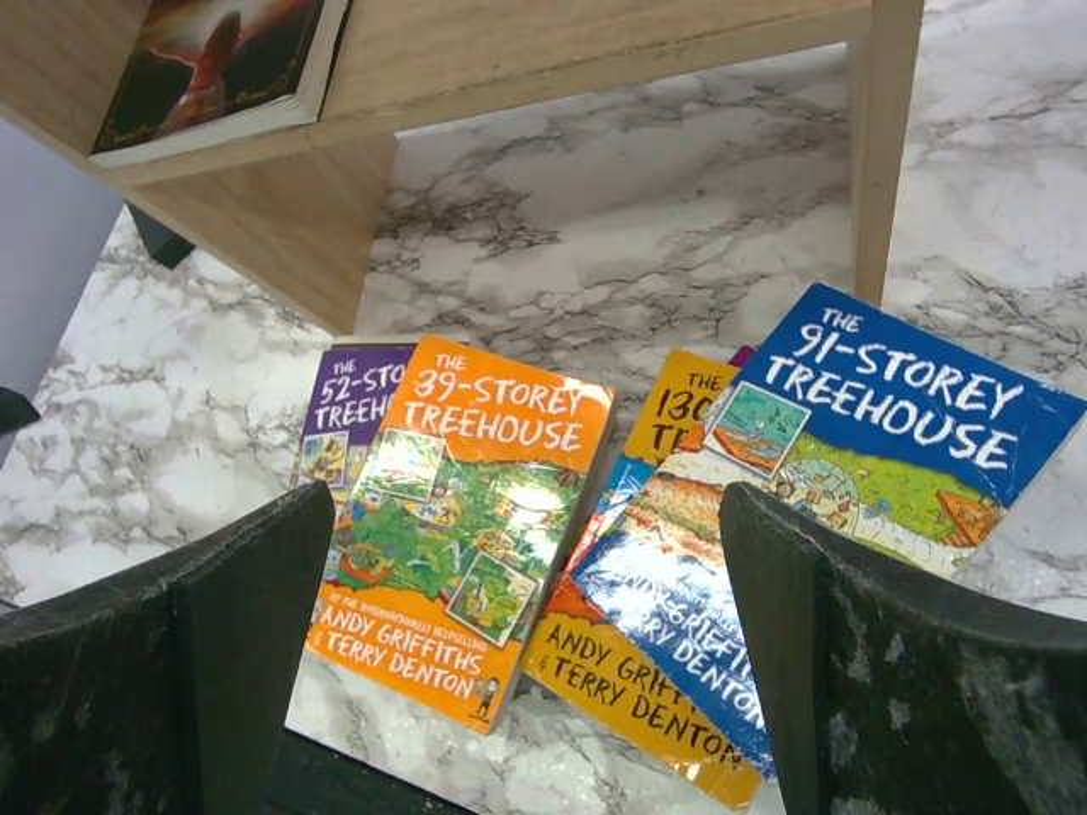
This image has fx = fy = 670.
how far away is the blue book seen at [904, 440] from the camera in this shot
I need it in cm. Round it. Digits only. 29
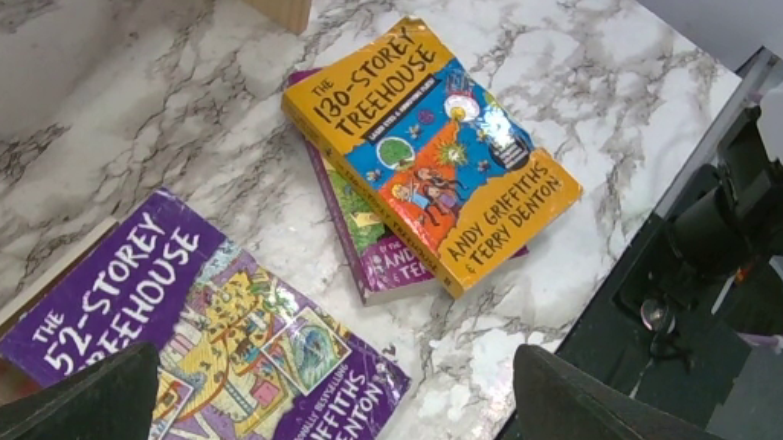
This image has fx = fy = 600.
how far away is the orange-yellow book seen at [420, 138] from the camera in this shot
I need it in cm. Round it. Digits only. 44
